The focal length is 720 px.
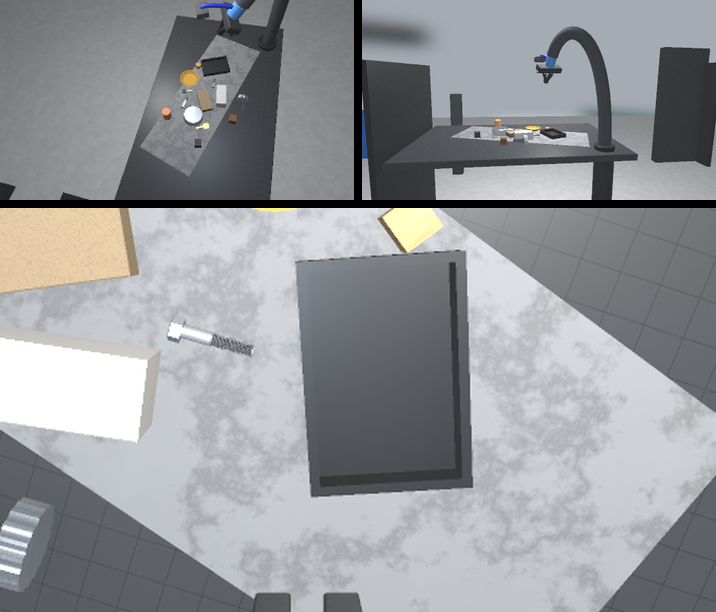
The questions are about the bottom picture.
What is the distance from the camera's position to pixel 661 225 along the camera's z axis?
1.294 ft

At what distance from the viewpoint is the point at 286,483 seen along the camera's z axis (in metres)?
0.409

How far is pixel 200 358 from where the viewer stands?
0.389 meters

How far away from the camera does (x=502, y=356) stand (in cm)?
40.3

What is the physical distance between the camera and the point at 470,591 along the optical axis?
433 mm

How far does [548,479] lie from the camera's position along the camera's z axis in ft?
1.383

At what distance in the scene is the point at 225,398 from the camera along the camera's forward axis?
1.295 ft

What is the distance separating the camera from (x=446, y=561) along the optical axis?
428 mm

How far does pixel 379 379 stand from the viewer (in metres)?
0.397
